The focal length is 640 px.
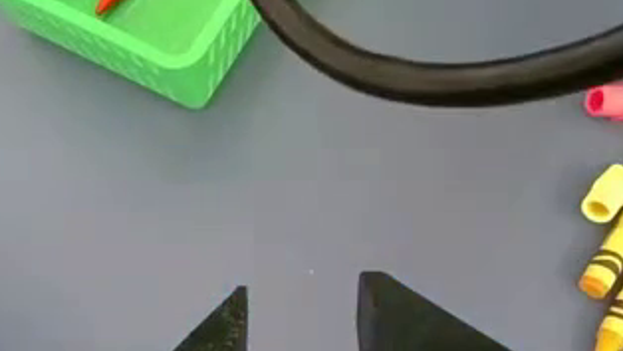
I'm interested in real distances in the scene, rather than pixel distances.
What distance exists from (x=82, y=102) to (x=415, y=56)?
12.9 centimetres

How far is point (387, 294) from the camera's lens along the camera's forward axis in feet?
0.313

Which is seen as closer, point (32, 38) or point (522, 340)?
point (522, 340)

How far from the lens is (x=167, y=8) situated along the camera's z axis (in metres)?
0.256

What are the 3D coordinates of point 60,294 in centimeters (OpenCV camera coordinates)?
(-8.7, 4.1, 21.2)

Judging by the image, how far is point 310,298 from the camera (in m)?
0.216

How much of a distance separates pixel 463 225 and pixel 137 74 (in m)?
0.125

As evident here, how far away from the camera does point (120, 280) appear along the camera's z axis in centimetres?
21.5

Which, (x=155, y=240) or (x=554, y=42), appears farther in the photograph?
(x=554, y=42)

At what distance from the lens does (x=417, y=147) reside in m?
0.239

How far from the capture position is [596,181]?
232 mm

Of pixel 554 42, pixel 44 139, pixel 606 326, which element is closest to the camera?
pixel 606 326

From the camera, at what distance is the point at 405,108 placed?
244mm

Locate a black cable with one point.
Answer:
(481, 82)

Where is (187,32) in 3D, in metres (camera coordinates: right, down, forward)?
(-0.050, -0.057, 0.252)

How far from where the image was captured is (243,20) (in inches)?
8.65
